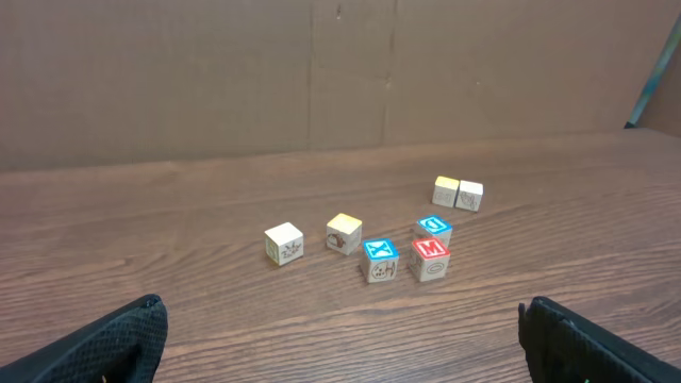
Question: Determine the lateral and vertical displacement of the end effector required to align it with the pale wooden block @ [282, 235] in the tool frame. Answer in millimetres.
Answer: Left by 62 mm and down by 127 mm.

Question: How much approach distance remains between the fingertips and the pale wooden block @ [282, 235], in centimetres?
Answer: 23.4 cm.

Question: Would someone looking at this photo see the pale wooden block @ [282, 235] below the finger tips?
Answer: No.

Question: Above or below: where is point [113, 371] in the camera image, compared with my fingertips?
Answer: Below.

